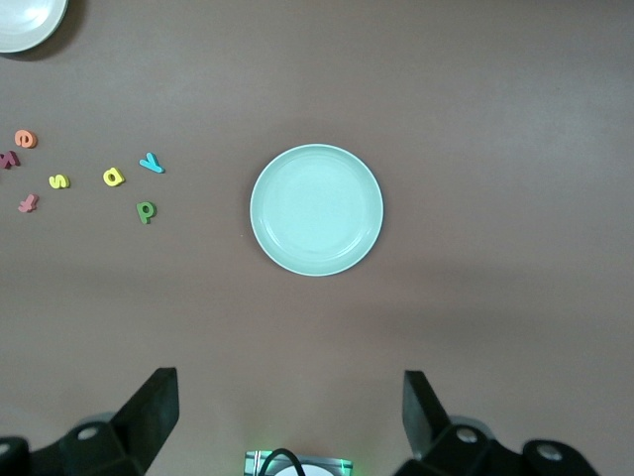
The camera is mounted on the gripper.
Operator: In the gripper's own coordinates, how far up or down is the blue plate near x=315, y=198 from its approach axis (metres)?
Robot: up 0.072
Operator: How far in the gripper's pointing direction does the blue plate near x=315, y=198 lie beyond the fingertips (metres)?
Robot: 0.434
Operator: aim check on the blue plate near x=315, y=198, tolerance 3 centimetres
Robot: no
